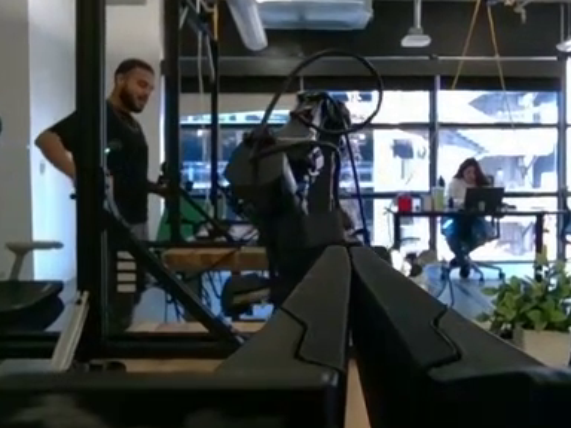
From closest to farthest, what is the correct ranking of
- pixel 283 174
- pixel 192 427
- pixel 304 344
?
pixel 192 427 → pixel 304 344 → pixel 283 174

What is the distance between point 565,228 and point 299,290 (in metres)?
5.21

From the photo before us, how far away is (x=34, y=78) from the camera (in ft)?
12.06

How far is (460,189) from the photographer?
425.3 cm

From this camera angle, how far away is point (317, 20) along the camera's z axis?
438.9 cm

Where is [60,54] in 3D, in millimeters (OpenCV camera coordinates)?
(-1818, -1297, 3958)

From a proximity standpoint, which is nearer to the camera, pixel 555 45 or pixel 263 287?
pixel 263 287

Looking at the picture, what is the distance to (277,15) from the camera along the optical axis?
14.242 ft

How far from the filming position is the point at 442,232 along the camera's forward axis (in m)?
4.42

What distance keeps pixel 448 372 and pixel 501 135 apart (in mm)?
4986

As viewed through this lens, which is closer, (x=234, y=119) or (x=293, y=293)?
(x=293, y=293)

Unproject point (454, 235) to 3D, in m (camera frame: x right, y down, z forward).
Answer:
(1.530, 0.193, 4.322)

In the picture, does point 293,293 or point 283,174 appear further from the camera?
point 283,174

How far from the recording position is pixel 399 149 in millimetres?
4598

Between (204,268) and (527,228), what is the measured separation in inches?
145.30

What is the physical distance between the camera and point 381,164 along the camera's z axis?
4614 mm

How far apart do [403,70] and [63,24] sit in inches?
118.46

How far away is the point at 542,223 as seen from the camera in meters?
4.46

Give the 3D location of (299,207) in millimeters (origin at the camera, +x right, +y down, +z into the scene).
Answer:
(16, -8, 523)

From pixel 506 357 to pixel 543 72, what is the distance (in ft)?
17.20

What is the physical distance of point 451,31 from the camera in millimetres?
4508

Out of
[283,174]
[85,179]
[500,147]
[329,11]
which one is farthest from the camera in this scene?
[500,147]

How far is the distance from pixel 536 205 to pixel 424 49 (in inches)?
72.91
